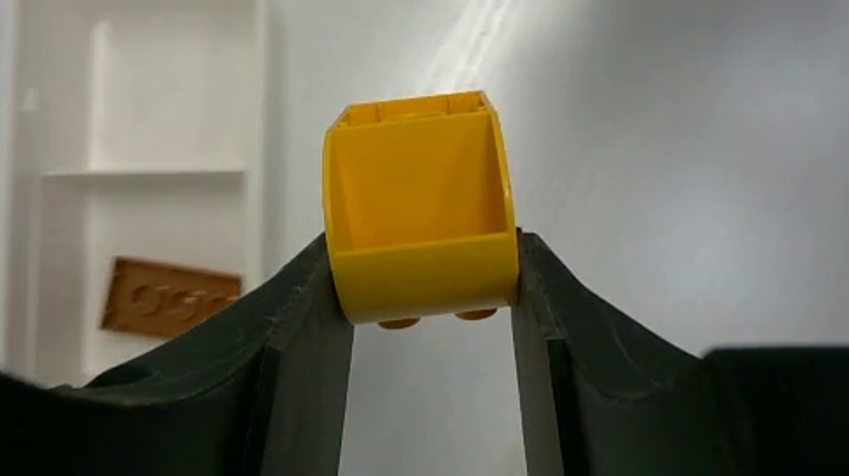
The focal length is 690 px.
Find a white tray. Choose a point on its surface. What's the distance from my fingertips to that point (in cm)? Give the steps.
Where the fingertips would meet: pixel (434, 243), depth ~ 14.9 cm
White tray: pixel (133, 149), depth ~ 31.2 cm
Ahead = object depth - fingertip depth = 31.2 - 14.9 = 16.3 cm
Right of the fingertips ~ -14.5 cm
Down from the fingertips ~ -2.3 cm
Straight-line distance = sqrt(ahead**2 + right**2 + down**2) = sqrt(16.3**2 + (-14.5)**2 + (-2.3)**2) = 21.9 cm
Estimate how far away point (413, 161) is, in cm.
12.7
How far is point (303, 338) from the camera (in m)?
0.095
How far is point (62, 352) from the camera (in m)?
0.285
